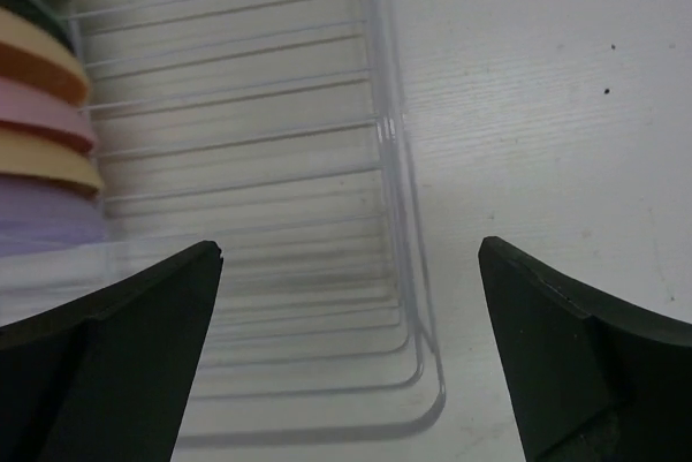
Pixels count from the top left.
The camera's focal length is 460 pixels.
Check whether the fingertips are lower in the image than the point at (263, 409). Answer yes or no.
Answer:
no
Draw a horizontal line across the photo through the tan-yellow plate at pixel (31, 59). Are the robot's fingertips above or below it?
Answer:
below
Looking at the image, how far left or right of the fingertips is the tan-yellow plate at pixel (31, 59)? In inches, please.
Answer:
left by 6.2
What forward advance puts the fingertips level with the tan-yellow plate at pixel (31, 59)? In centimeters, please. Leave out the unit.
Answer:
11.1
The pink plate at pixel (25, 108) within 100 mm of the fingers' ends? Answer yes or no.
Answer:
no
